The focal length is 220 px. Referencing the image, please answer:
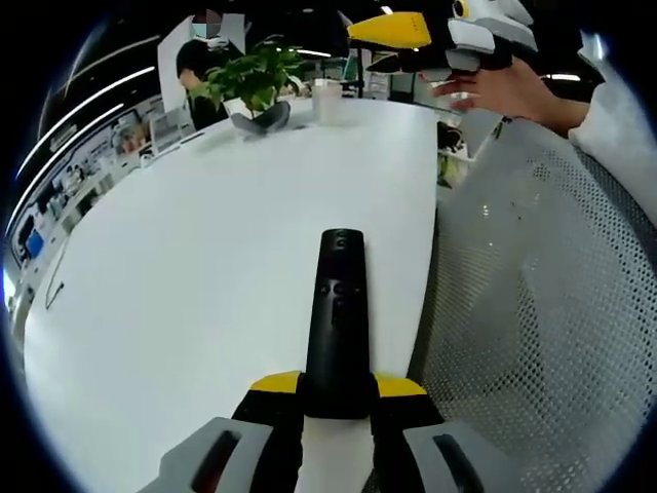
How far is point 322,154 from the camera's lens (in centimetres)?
35.6

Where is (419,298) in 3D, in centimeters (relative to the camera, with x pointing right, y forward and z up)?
(6.1, 15.8, -2.6)

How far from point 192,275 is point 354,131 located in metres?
0.481

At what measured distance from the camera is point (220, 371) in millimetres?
122

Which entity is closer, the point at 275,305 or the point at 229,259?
the point at 275,305

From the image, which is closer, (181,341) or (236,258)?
(181,341)

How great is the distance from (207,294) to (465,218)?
0.822 ft

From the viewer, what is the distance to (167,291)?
6.53 inches

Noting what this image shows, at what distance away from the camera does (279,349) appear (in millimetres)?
135

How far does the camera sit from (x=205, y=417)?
97 millimetres

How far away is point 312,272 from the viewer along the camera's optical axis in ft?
0.588

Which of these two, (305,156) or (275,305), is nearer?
(275,305)

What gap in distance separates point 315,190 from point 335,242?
14.1 cm

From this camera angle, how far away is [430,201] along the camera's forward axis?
0.815 ft

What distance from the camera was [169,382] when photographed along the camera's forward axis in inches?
4.30

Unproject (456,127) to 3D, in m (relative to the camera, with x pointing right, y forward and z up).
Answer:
(0.705, 0.982, 0.821)

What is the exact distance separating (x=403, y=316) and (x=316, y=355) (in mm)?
70

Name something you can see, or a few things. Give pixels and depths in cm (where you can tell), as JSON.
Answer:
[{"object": "white table", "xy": [204, 288], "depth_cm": 16.9}, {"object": "black remote", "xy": [337, 325], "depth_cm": 12.0}, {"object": "green plant", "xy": [255, 74]}]
